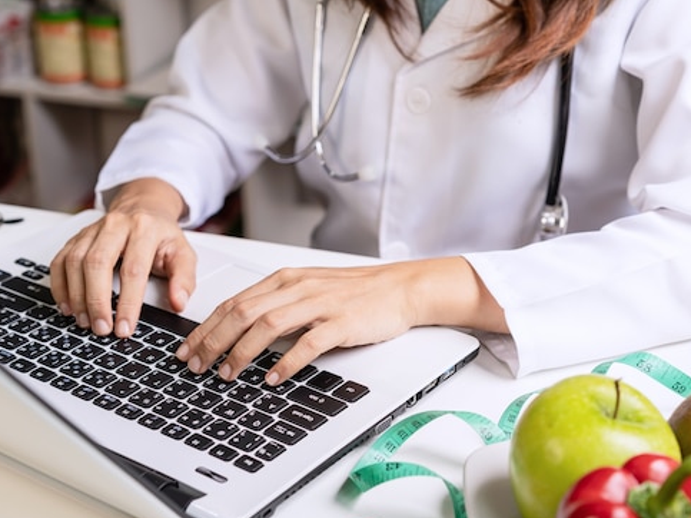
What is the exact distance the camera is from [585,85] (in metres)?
1.16

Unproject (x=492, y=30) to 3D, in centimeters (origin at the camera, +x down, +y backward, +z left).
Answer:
(-25, -115, -16)

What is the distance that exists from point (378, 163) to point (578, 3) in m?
0.32

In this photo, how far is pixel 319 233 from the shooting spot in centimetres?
146

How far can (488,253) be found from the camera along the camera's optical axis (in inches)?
38.6

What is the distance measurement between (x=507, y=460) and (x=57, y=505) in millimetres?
313

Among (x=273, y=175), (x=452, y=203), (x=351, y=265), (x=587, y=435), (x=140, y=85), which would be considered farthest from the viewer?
(x=140, y=85)

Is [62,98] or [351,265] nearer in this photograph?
[351,265]

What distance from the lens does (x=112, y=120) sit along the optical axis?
2.54 meters

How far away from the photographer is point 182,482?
2.34 feet

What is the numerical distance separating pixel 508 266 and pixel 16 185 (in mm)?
1877

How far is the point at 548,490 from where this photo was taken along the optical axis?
64 centimetres

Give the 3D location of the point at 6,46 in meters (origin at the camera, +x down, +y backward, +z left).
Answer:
(-0.45, -2.25, 0.71)

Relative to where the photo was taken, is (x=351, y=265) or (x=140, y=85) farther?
(x=140, y=85)

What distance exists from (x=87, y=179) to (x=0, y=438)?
1858 millimetres

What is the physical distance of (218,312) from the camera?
891mm

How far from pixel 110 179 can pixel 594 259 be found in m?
0.59

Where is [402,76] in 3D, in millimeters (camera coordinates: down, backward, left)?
(-209, -1216, -66)

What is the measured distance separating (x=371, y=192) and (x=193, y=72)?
0.94ft

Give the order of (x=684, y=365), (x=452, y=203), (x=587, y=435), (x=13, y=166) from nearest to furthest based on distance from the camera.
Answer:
(x=587, y=435)
(x=684, y=365)
(x=452, y=203)
(x=13, y=166)

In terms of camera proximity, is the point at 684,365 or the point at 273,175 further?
the point at 273,175

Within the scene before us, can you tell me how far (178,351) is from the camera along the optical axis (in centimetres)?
87

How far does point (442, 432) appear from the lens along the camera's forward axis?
2.67 feet
